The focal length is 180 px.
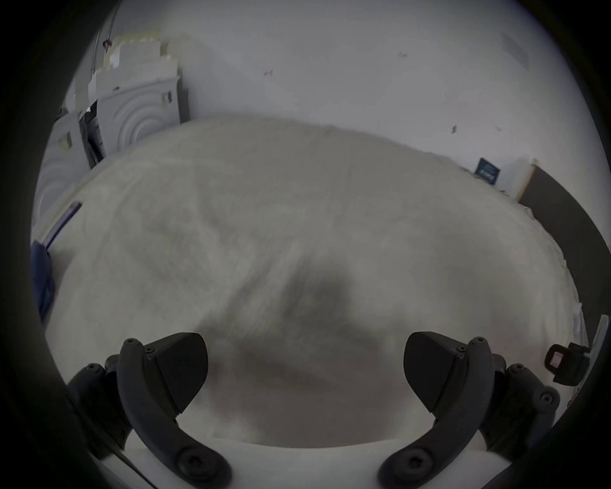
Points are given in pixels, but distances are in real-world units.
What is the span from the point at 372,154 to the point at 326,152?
122 mm

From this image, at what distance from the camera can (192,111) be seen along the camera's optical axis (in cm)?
84.4

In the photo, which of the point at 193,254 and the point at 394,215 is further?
the point at 394,215

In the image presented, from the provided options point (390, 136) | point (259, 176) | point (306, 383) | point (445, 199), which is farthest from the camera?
point (390, 136)

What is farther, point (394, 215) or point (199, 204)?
point (394, 215)

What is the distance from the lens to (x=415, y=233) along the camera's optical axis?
182mm

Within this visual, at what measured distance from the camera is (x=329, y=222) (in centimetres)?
17.7

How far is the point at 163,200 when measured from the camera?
0.596ft

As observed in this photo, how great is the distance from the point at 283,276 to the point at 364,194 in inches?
6.32

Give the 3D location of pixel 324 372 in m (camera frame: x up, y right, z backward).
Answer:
(-0.074, 0.011, -0.088)

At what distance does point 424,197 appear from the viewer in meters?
0.253

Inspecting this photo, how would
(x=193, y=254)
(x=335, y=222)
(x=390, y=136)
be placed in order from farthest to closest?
(x=390, y=136)
(x=335, y=222)
(x=193, y=254)

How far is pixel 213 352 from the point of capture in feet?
0.288

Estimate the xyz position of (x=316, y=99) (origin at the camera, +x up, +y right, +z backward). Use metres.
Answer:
(0.717, 0.052, -0.699)

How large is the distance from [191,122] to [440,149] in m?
1.254

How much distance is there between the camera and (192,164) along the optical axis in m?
0.254

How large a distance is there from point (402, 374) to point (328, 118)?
979mm

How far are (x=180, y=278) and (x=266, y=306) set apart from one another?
74 millimetres

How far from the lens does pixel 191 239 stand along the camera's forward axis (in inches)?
5.71

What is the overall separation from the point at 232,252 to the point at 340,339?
0.105 meters

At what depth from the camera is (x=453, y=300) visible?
125mm

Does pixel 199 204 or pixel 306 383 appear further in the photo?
pixel 199 204

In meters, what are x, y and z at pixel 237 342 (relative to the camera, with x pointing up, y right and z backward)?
(-0.059, -0.042, -0.095)
